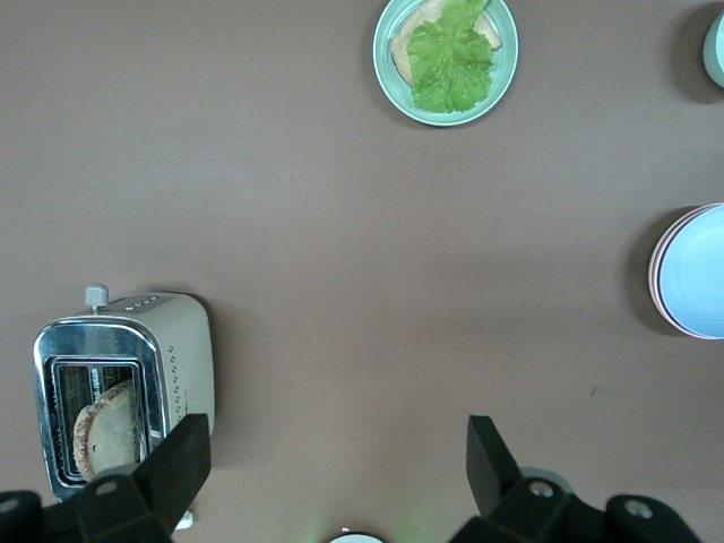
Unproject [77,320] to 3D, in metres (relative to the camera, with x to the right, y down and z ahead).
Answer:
(-0.327, 0.050, 0.493)

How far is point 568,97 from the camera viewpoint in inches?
24.63

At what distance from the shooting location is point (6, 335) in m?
0.69

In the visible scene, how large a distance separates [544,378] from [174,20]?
763mm

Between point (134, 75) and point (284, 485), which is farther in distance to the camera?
point (284, 485)

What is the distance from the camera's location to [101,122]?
63.6 cm

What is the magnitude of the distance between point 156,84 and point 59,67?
0.461ft

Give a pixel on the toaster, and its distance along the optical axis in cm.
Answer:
[186,360], 58.2 cm

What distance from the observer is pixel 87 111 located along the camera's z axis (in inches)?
24.94

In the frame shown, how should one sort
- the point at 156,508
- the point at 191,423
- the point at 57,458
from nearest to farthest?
the point at 156,508 < the point at 191,423 < the point at 57,458

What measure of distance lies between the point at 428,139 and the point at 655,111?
0.33 meters

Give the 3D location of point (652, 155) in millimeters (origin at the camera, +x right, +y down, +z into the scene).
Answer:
(420, -177, 637)

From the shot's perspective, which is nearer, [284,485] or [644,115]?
[644,115]

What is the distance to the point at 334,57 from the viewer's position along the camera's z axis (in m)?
0.62

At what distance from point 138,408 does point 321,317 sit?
10.81 inches

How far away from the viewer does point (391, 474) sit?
0.72 m

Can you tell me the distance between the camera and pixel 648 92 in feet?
2.04

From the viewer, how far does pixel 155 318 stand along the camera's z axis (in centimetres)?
53.5
